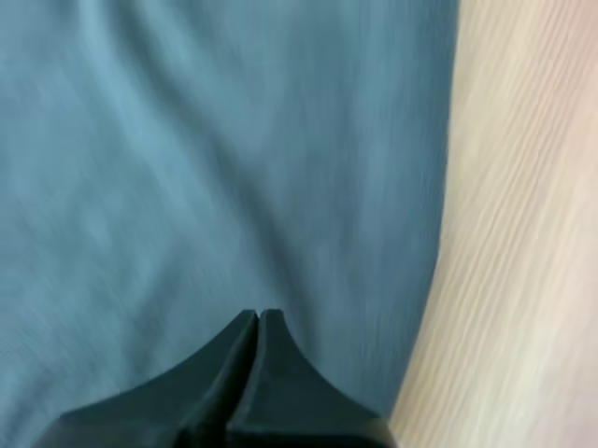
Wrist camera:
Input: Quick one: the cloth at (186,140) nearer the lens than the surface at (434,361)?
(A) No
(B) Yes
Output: A
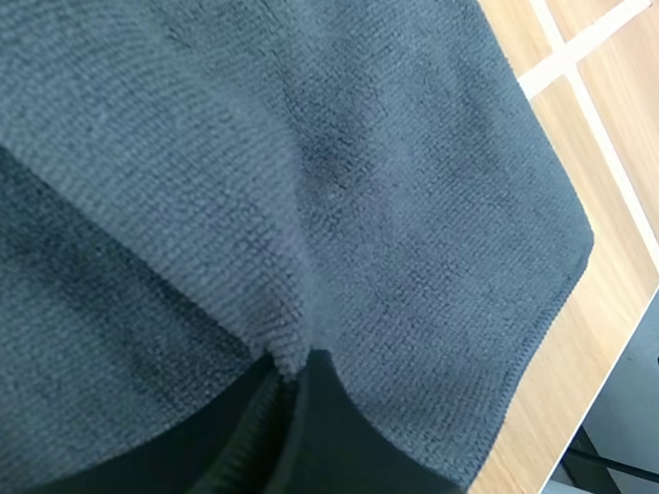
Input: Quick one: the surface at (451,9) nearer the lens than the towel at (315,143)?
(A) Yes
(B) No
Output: B
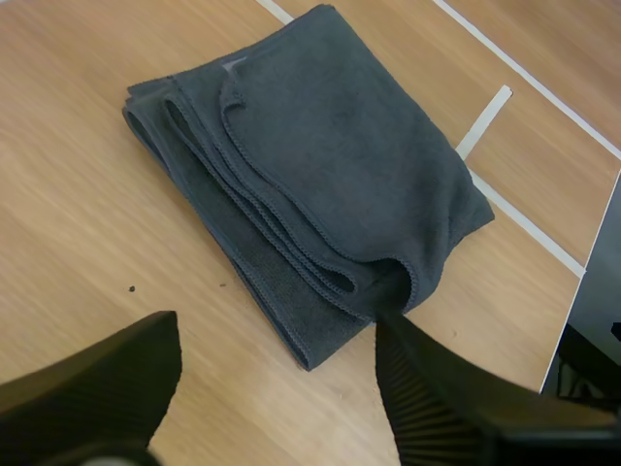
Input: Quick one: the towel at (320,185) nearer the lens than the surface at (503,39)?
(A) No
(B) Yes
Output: B
